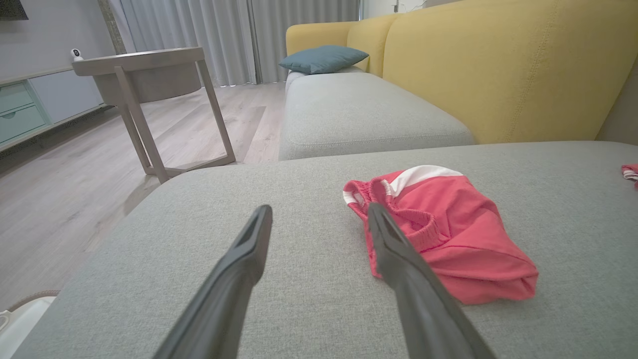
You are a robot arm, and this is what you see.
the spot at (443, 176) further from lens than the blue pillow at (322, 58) No
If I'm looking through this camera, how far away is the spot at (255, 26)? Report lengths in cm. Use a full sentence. From where the picture was taken, the spot at (255, 26) is about 317.7 centimetres away.
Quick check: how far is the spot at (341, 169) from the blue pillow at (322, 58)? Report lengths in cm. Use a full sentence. A straight line from the spot at (341, 169) to the blue pillow at (322, 58) would be 143.9 centimetres long.
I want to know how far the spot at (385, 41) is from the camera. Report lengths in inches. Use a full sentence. The estimated depth of the spot at (385, 41) from the camera is 58.9 inches.
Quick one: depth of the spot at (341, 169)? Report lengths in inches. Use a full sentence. From the lens, the spot at (341, 169) is about 17.0 inches away.
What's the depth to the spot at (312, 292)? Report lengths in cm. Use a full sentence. From the lens, the spot at (312, 292) is about 23.1 centimetres away.
